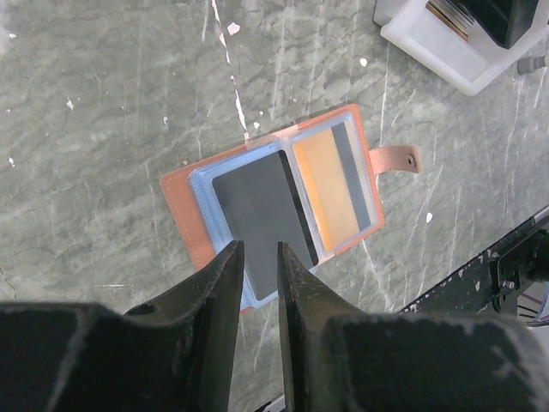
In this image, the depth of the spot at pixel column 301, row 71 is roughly 23.6 cm.
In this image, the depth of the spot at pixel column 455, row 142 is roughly 33.7 cm.
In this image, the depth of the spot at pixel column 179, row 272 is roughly 20.3 cm.
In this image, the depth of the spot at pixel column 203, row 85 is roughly 20.1 cm.
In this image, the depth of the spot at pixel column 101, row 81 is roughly 17.3 cm.
